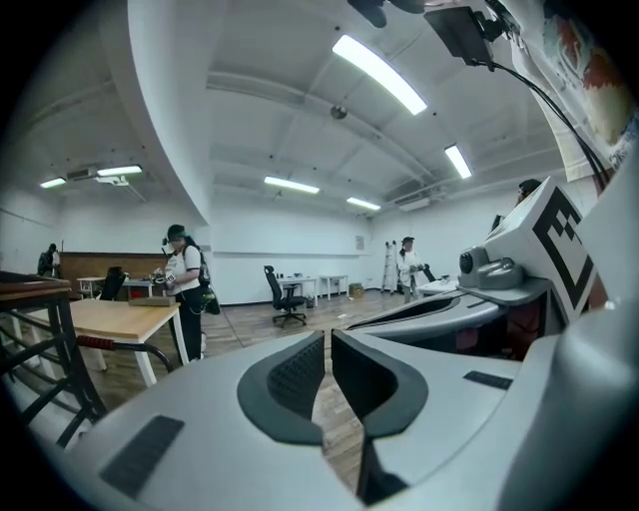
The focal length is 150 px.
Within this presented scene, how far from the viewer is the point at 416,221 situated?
14.460 ft

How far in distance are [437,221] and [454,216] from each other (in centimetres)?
52.4

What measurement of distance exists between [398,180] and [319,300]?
4.234 metres

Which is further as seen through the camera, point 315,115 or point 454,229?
point 454,229

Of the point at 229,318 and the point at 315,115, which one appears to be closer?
the point at 315,115

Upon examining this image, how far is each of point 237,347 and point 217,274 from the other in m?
2.502

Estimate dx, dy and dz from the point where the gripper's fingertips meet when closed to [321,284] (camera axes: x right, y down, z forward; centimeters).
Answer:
(-5.9, 90.5, 480.4)

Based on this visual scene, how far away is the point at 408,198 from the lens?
4145 millimetres

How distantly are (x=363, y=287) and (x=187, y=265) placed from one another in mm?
5712

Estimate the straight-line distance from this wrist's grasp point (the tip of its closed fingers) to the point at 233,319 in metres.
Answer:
3.355

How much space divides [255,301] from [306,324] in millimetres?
2021

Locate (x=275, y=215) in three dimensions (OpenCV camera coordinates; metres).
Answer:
(-1.410, -1.190, 4.211)

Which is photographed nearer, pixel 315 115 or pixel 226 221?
pixel 315 115

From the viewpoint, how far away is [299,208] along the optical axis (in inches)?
181.01

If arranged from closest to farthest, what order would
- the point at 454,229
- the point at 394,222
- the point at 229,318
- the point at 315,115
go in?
the point at 315,115 < the point at 229,318 < the point at 454,229 < the point at 394,222

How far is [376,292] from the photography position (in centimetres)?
538.3

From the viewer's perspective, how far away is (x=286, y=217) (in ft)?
14.353

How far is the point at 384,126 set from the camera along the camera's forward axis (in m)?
2.086

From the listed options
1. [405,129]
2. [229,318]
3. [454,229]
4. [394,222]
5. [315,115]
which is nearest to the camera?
[315,115]

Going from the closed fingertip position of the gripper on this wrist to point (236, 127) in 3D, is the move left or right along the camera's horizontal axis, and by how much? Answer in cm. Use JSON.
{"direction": "left", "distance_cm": 151.8}

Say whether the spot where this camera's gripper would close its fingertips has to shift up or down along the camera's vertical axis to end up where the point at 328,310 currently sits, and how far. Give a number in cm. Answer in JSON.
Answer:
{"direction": "down", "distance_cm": 125.4}

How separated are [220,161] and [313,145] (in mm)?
1892

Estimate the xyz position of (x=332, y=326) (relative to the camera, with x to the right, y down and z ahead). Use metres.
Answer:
(0.165, 1.253, 2.519)

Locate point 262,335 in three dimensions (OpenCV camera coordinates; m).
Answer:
(-0.949, 1.239, 2.089)

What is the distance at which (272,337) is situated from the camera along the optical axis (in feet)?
6.727

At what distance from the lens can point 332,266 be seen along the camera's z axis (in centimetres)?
521.2

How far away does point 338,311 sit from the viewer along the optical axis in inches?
132.42
